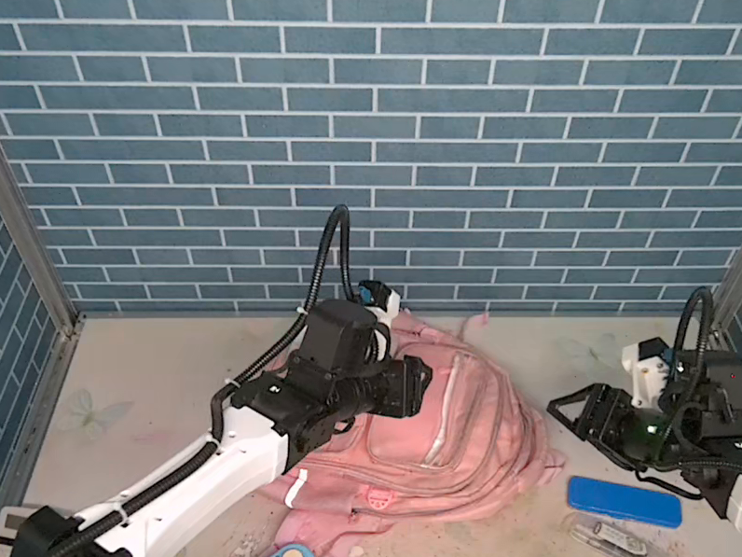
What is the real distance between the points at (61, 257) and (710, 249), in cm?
111.1
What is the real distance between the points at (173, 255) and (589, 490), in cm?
76.9
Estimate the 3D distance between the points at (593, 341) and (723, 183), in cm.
31.9
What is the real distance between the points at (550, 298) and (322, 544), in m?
0.637
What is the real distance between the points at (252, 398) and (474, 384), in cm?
46.7
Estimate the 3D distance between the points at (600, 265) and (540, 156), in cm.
26.3
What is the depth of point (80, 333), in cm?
122.5
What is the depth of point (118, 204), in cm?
109.8
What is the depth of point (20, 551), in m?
0.466
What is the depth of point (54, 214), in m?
1.111
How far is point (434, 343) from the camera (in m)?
1.111
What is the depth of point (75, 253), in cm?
117.2
